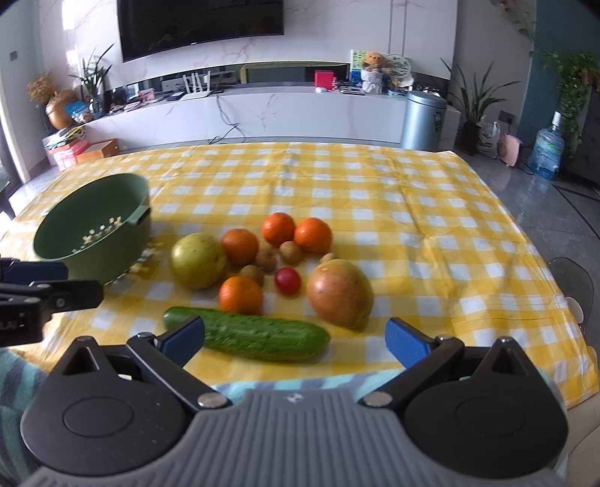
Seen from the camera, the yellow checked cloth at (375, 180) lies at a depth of 49 cm.
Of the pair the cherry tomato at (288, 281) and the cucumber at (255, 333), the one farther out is the cherry tomato.
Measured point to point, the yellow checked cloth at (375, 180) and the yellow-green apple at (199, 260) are 35 cm apart.
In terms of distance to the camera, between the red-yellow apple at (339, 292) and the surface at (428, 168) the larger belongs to the surface at (428, 168).
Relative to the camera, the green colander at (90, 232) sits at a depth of 38 cm.
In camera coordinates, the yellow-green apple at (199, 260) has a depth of 27 cm.
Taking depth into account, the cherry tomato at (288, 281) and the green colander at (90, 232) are 35 cm apart.
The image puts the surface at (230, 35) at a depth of 137 cm.
